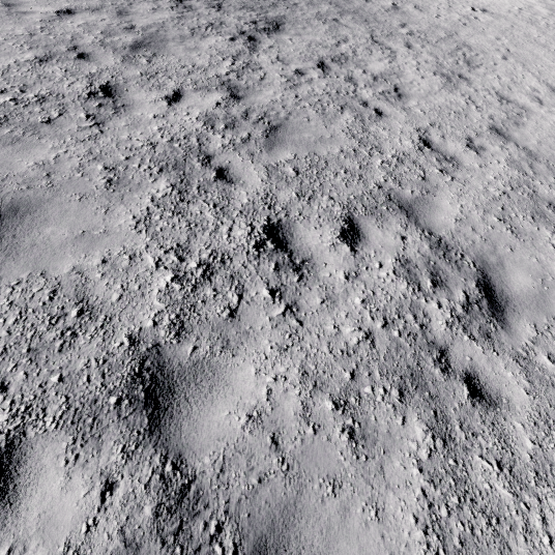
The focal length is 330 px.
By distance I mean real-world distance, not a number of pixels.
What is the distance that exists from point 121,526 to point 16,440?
3.33 ft

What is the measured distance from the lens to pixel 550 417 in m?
3.22

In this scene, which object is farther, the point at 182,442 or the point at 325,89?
the point at 325,89

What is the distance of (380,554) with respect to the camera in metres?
2.48

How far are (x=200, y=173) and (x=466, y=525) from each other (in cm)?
482

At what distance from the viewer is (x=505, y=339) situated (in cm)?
370

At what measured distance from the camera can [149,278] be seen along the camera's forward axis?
360cm

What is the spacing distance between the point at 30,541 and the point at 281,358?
6.85 feet

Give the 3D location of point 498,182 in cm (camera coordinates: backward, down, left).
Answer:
(-565, -170, -397)

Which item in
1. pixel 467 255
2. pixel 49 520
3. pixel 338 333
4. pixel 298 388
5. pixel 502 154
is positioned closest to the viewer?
pixel 49 520

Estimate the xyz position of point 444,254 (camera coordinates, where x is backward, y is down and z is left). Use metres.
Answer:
(-4.40, -0.32, -2.30)

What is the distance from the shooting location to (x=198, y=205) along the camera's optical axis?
435 cm

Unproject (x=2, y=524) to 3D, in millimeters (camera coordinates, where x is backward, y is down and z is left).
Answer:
(-2336, 1605, 1783)

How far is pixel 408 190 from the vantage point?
5216 millimetres

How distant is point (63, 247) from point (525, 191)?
23.2 feet

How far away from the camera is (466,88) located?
828 cm

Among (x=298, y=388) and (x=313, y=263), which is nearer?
(x=298, y=388)

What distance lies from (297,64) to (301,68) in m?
0.22

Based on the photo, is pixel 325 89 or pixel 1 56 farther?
pixel 325 89

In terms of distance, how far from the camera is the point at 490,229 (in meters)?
4.84

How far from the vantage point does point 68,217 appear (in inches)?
154

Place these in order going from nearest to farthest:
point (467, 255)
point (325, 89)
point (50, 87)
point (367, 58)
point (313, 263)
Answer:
1. point (313, 263)
2. point (467, 255)
3. point (50, 87)
4. point (325, 89)
5. point (367, 58)

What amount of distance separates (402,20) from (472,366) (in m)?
13.6
